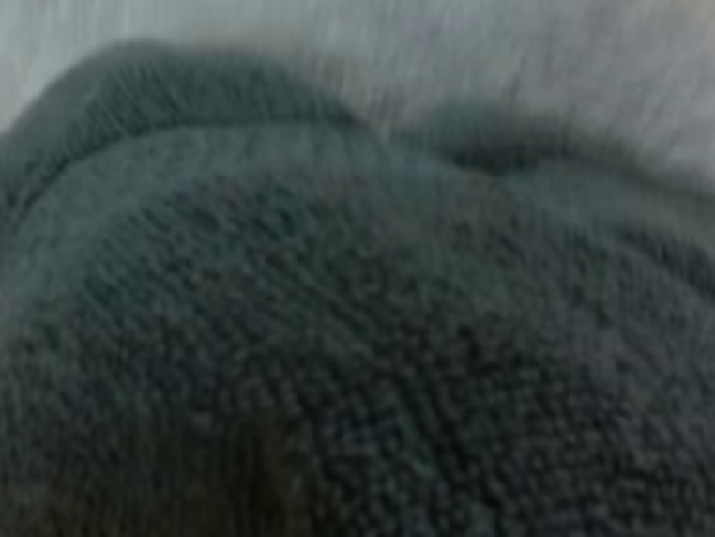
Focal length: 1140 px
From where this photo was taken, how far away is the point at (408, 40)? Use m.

0.311 m

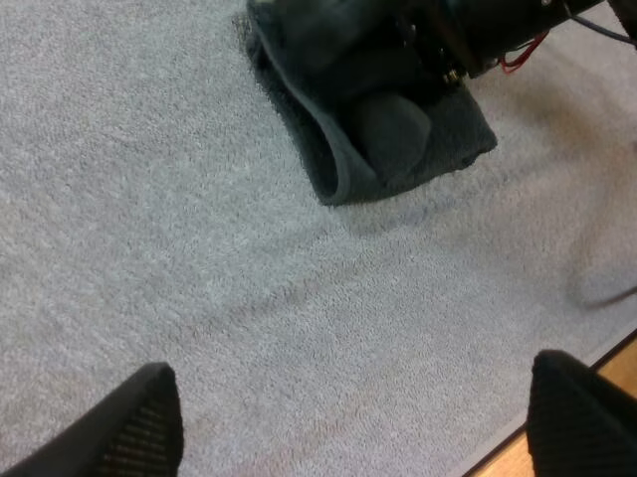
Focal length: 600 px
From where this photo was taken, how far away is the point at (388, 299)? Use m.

0.378 m

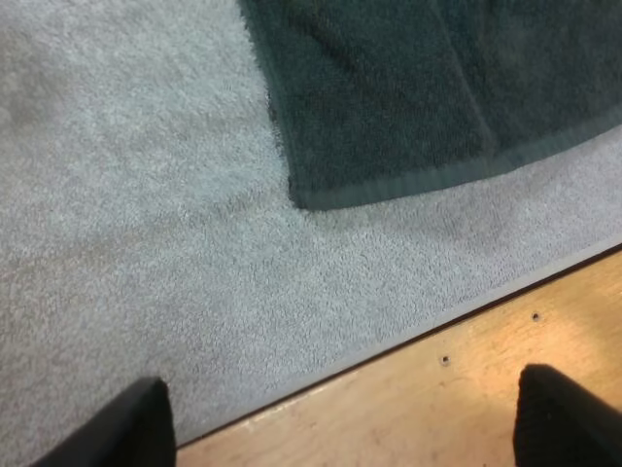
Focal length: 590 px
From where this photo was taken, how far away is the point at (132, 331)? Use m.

0.291 m

